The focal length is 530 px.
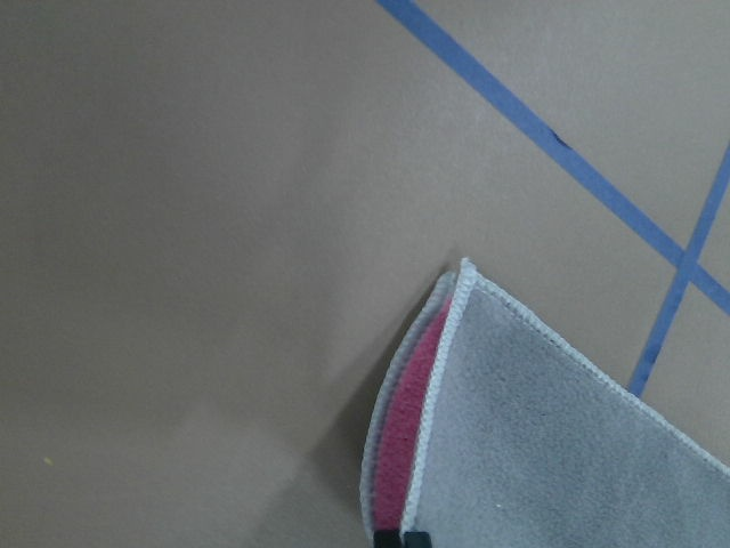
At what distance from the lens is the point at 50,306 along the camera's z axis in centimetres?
16.6

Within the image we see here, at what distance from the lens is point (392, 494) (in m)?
0.185

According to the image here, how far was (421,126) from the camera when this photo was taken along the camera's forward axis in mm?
213

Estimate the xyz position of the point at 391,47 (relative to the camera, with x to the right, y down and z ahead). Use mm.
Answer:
(11, -90, 207)

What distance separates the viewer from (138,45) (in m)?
0.174

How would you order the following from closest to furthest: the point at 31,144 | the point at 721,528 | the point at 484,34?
the point at 31,144, the point at 484,34, the point at 721,528

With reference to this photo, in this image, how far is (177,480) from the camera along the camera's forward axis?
0.180 metres

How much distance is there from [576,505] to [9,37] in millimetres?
273

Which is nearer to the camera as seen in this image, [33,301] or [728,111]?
[33,301]

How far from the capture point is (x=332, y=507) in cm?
20.0

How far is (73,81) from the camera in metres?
0.167

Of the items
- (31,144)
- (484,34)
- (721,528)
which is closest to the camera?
(31,144)

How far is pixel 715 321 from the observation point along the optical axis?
276 millimetres

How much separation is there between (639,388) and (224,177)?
0.701 feet

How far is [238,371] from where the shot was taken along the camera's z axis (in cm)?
18.8

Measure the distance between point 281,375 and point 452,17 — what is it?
6.25 inches

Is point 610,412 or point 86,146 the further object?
point 610,412

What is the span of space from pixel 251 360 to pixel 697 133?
250 millimetres

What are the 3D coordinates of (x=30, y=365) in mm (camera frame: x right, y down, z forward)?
(-104, 28, 164)

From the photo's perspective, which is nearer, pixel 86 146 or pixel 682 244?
pixel 86 146

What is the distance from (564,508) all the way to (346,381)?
0.113m

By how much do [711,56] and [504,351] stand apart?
202 millimetres

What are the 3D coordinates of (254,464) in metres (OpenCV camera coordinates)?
(-0.039, 0.067, 0.189)
